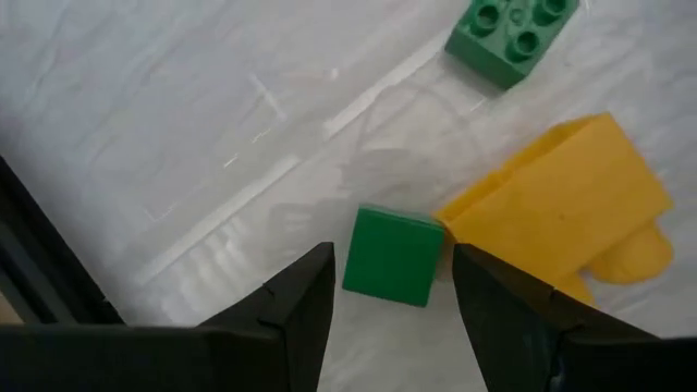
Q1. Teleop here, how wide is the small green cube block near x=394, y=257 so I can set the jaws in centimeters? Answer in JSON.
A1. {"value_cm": 3}

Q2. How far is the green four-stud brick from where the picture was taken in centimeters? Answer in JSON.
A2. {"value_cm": 12}

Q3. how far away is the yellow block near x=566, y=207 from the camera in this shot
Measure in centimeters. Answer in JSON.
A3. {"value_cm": 11}

